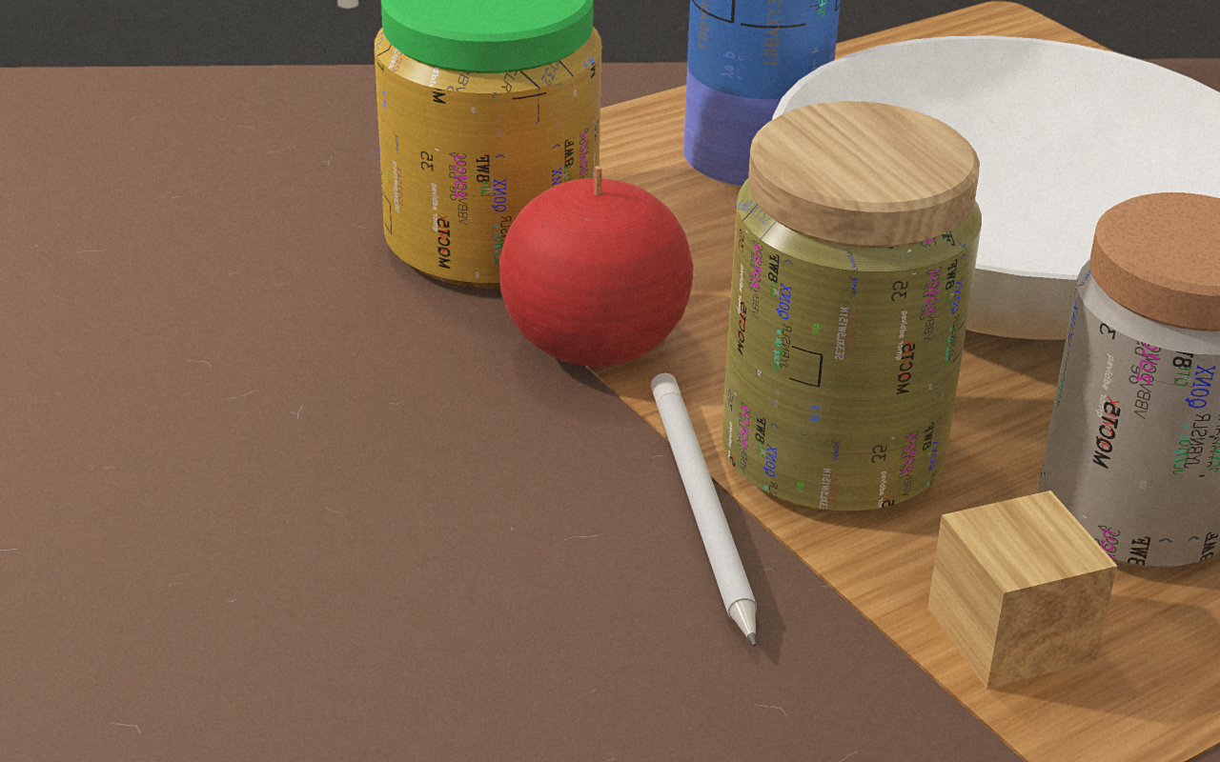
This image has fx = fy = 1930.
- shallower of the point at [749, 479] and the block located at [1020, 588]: the block located at [1020, 588]
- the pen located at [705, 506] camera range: 60.5 cm
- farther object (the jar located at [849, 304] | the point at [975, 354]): the point at [975, 354]
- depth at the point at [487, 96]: 67.3 cm
